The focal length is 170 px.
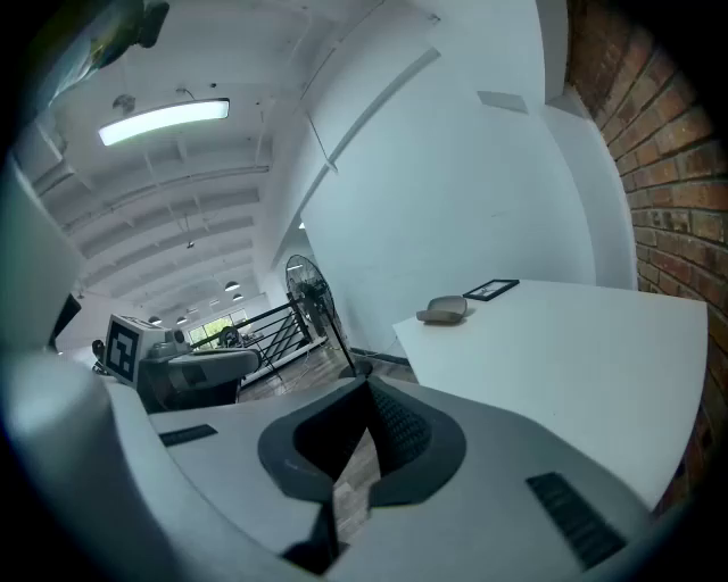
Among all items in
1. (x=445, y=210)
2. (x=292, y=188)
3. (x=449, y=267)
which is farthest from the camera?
(x=292, y=188)

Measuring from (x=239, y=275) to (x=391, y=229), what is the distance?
4.748 m

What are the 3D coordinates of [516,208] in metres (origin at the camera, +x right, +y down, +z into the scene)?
(0.717, -0.390, 0.613)

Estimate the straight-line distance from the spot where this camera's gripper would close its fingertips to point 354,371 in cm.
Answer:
214.1

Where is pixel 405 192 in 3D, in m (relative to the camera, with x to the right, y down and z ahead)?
(0.260, -0.646, 1.028)

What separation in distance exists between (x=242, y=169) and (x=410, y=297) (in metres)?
3.171

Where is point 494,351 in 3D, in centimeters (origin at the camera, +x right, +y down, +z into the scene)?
(27.9, 13.3, 31.1)

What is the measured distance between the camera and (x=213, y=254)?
3727 millimetres

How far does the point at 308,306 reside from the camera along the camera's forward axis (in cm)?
172.3

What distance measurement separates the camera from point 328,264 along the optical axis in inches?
82.27

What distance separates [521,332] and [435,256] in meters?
0.795

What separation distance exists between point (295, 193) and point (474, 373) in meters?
2.505

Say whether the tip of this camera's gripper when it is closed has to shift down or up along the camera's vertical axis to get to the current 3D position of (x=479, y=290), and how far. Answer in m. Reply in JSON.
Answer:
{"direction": "up", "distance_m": 0.054}

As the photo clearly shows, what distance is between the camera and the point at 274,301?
13.732 ft

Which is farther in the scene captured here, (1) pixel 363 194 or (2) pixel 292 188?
(2) pixel 292 188

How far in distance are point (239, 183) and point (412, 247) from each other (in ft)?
11.925

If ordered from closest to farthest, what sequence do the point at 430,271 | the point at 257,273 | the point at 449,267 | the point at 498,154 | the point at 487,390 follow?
the point at 487,390 → the point at 498,154 → the point at 449,267 → the point at 430,271 → the point at 257,273

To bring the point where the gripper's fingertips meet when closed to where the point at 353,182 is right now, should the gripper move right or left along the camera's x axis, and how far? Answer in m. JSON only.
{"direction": "left", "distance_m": 0.103}

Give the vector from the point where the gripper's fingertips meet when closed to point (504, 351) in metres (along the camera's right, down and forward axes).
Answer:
(0.300, 0.077, 0.188)

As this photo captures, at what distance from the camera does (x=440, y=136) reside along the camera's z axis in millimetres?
722

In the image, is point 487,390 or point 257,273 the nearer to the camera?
point 487,390

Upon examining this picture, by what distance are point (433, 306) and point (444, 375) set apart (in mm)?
369

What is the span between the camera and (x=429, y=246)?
104.5 cm

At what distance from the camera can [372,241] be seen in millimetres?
1405

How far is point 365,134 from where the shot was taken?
41.25 inches

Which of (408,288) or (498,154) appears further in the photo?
(408,288)

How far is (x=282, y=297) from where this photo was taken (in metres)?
3.854
